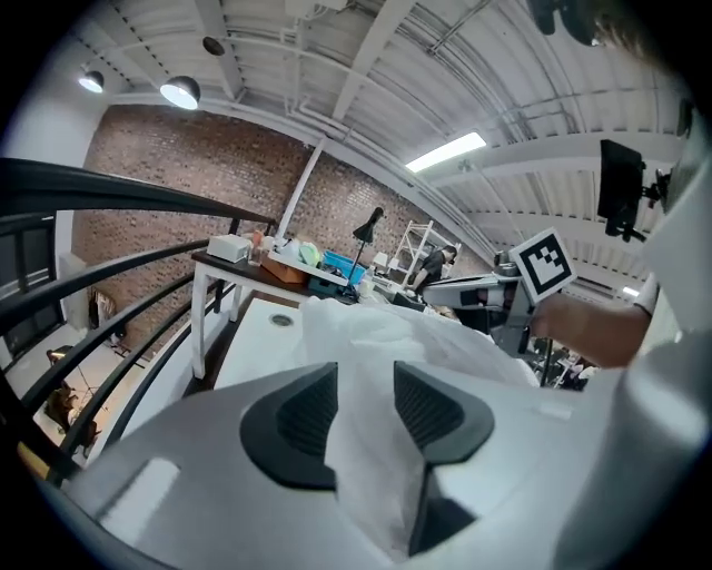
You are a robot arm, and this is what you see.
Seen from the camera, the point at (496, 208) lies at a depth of 274.5 cm.
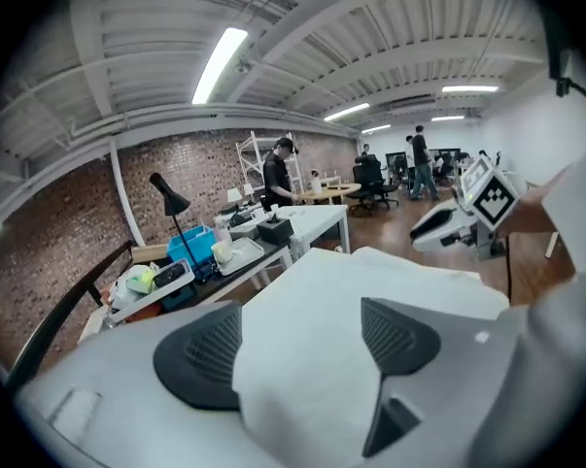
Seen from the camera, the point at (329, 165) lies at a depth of 485.4 cm.
